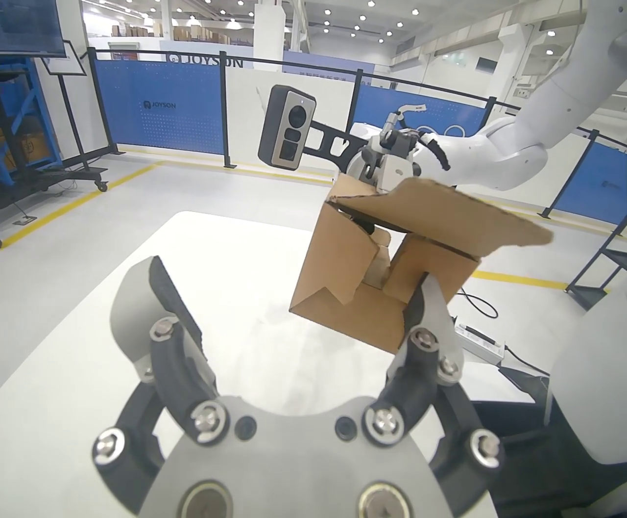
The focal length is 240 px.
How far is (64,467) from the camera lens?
0.205 m

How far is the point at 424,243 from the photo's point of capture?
113 millimetres

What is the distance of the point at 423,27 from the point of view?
4.177m

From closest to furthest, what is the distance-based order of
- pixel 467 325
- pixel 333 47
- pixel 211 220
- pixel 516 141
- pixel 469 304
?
pixel 516 141 → pixel 211 220 → pixel 467 325 → pixel 469 304 → pixel 333 47

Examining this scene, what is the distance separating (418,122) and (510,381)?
2.818 m

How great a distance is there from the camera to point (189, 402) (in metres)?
0.063

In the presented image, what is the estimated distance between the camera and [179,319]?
0.085 metres

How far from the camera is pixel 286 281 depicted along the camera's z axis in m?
0.491

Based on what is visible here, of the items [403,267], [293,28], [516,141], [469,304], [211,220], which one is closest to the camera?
[403,267]

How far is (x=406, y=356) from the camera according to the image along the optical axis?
0.076 meters

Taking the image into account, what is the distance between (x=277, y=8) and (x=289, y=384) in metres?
4.642

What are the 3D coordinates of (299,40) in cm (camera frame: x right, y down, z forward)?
(-0.2, -374.7, 375.5)

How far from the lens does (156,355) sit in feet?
0.240

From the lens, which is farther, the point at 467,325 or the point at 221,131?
the point at 221,131

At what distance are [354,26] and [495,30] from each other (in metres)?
2.528

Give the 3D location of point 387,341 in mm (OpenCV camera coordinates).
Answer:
(54, 48, 144)

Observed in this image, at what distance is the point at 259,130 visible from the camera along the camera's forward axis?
9.076 feet

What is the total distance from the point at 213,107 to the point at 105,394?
10.331ft

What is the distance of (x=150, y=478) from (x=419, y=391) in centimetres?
7.8

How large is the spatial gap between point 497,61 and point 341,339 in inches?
225.31

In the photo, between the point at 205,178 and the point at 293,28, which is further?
the point at 293,28

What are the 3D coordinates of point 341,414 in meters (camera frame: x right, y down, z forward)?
(0.011, 0.040, 0.062)

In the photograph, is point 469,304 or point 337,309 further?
point 469,304
